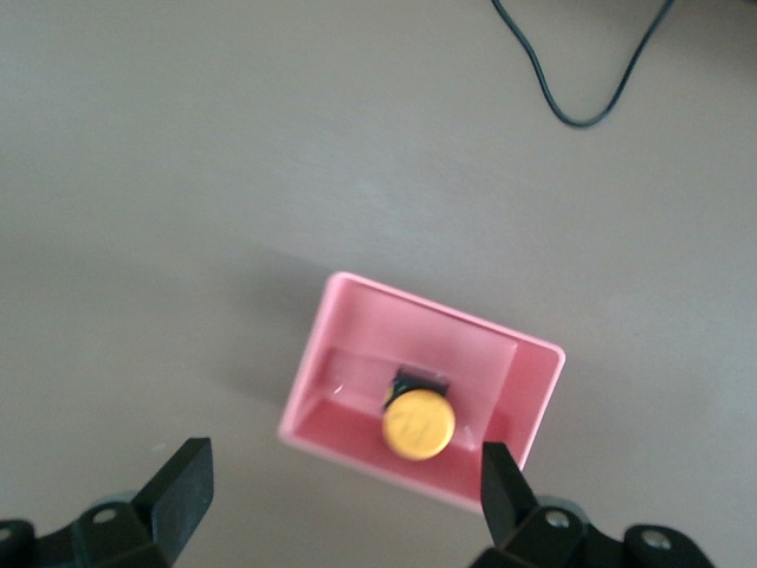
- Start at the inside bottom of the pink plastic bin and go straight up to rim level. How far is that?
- Approximately 66 millimeters
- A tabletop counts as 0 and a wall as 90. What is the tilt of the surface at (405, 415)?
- Approximately 5°
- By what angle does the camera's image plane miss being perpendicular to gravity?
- Approximately 5°
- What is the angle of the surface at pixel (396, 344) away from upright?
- Approximately 89°
